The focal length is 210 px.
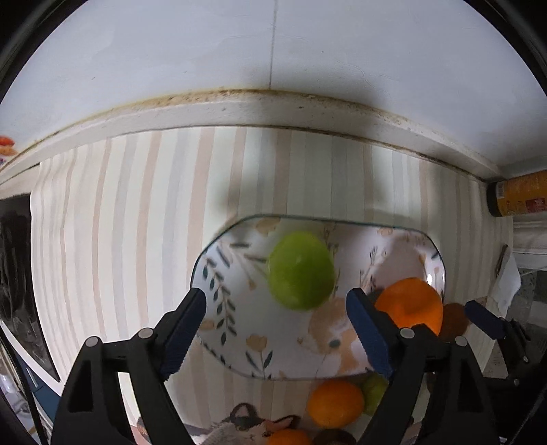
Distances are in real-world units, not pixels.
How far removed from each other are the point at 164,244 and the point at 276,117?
16.9 centimetres

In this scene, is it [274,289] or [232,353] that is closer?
[274,289]

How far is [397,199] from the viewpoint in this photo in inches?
8.14

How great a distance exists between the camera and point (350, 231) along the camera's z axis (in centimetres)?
18.1

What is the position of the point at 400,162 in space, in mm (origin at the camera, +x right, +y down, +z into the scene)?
(149, -83, 208)

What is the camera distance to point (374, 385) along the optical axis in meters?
0.173

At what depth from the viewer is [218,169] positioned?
196mm

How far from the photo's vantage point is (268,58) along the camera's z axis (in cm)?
11.5

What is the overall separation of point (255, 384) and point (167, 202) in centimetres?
22.2

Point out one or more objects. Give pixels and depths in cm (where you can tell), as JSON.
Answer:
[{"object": "yellow jar", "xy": [520, 198]}, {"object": "wall ledge", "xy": [274, 109], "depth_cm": 17.0}, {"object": "floral plate", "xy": [239, 335], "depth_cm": 18.5}, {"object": "green apple", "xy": [301, 270], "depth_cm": 13.9}, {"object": "large orange", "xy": [410, 304], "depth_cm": 13.6}]

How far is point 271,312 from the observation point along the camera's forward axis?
19.0cm

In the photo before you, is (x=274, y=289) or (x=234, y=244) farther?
(x=234, y=244)

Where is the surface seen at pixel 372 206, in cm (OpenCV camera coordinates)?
(10.4, -2.8, 20.5)

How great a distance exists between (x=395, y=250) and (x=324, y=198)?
9.4cm

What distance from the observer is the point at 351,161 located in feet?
0.669

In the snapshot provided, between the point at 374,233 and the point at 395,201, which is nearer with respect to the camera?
the point at 374,233

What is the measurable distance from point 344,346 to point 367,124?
0.231 m

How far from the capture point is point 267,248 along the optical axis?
0.613 feet
